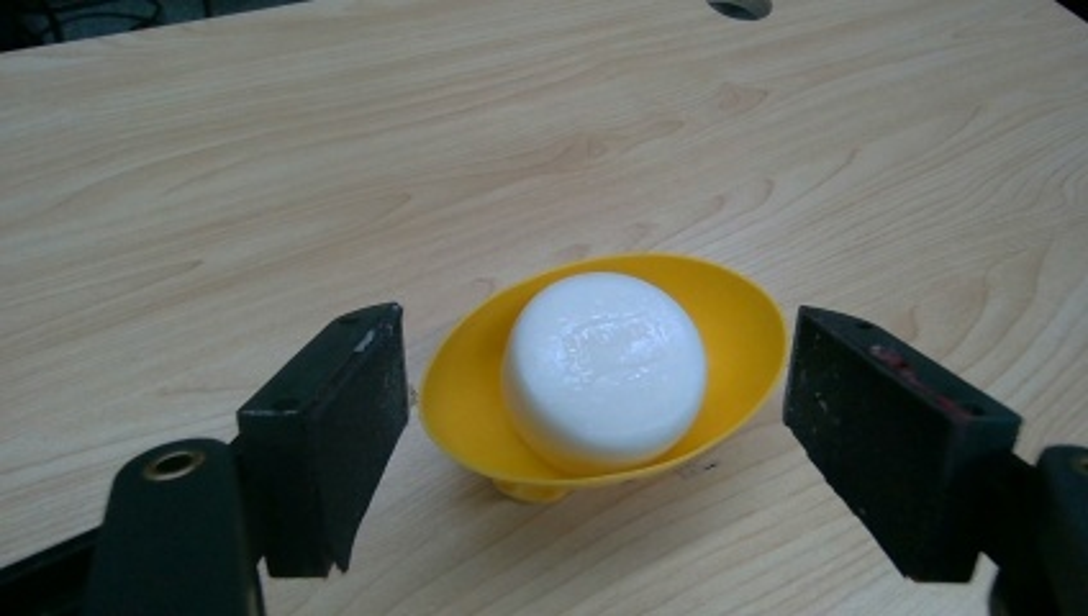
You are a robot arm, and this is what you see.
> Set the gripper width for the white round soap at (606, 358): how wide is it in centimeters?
6.2
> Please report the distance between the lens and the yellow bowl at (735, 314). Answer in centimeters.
20.3
